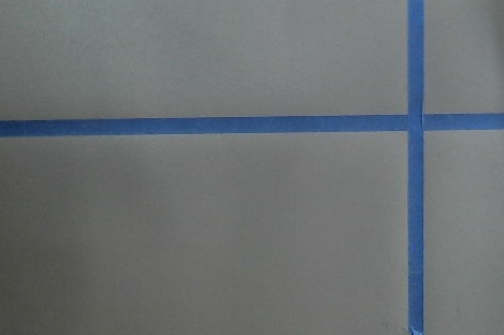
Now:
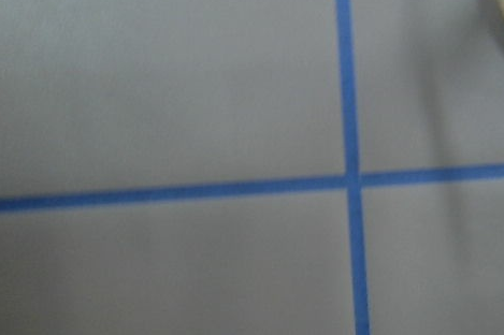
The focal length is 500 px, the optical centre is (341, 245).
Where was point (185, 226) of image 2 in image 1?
[233, 161]
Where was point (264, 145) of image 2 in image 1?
[323, 78]
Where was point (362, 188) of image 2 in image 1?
[425, 130]
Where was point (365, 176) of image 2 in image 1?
[429, 118]
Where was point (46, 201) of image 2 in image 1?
[86, 127]
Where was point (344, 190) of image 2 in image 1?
[405, 131]
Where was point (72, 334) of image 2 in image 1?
[108, 271]
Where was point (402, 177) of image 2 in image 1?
[469, 121]
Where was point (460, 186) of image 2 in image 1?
out of view
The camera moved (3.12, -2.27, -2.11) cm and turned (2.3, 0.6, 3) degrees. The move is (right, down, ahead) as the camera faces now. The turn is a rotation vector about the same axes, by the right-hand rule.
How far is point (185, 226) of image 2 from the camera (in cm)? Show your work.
Match in image 1: (233, 161)
Lens distortion: small
With the camera's turn undone = (233, 161) rotated by (-2.3, -0.6, -3) degrees = (224, 187)
Disparity in x = 224 - 185 = 39 px
Pixels from centre = 224 - 341 = -117 px
Depth = (focal length * move right - pixels from centre * move ahead) / disparity = (500 * 3.12 - (-117) * (-2.11)) / 39 = (1560 - 246.87) / 39 = 1313.13 / 39 = 33.7 cm
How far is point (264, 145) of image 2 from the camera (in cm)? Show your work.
Match in image 1: (323, 78)
Lens distortion: small
With the camera's turn undone = (323, 78) rotated by (-2.3, -0.6, -3) degrees = (310, 101)
Disparity in x = 310 - 264 = 46 px
Pixels from centre = 310 - 341 = -31 px
Depth = (focal length * move right - pixels from centre * move ahead) / disparity = (500 * 3.12 - (-31) * (-2.11)) / 46 = (1560 - 65.41) / 46 = 1494.59 / 46 = 32.5 cm
